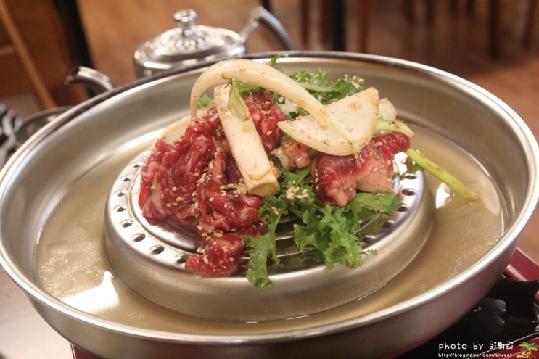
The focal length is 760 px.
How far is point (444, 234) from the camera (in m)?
0.425
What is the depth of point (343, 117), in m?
0.404
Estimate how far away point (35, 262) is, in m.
0.432
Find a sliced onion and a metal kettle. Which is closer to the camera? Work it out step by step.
Sliced onion: at (271, 85), depth ≈ 39.9 cm
Metal kettle: at (201, 42), depth ≈ 61.4 cm
Compare the depths: 39.9 < 61.4
Answer: sliced onion
